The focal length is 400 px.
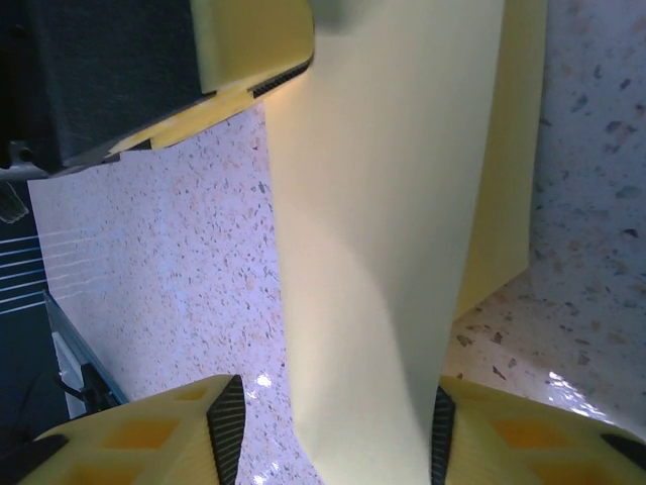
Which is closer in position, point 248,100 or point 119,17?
point 119,17

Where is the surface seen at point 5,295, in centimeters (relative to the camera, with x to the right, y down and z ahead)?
(-48.0, 7.4, 58.8)

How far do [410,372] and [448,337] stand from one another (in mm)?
18

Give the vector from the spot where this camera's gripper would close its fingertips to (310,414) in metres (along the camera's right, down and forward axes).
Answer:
(-0.007, 0.035, 0.070)

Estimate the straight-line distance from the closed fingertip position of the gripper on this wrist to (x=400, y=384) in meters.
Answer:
0.037

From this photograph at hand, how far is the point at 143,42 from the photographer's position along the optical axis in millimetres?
82

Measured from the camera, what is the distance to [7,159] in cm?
8.8

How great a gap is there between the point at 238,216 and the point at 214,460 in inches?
4.82

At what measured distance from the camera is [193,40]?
8.4 centimetres

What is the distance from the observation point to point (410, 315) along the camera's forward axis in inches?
4.58

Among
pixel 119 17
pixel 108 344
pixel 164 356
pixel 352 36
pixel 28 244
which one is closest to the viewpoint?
pixel 119 17

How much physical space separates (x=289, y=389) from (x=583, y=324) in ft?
0.423

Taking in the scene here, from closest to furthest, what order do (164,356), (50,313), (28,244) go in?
(164,356) < (28,244) < (50,313)

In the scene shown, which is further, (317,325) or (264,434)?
(264,434)

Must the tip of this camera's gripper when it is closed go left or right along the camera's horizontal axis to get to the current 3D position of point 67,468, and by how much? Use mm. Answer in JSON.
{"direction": "left", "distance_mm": 38}

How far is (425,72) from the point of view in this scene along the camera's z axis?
0.333 ft

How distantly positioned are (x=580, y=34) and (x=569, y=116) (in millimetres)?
16

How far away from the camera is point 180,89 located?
0.086m

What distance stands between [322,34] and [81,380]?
0.593 meters

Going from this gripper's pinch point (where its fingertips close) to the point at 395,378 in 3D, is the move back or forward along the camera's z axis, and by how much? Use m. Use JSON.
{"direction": "forward", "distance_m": 0.030}

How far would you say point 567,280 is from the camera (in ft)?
0.295

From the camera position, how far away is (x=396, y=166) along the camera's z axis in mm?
113

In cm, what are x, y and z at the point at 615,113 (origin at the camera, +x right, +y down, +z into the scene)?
(5.8, -2.6, 7.8)

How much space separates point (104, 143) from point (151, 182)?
0.167 m

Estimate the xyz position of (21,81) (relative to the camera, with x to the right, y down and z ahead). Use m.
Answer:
(-0.065, -0.035, 0.084)

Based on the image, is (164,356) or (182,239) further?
(164,356)

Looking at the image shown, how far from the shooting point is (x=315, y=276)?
0.477 feet
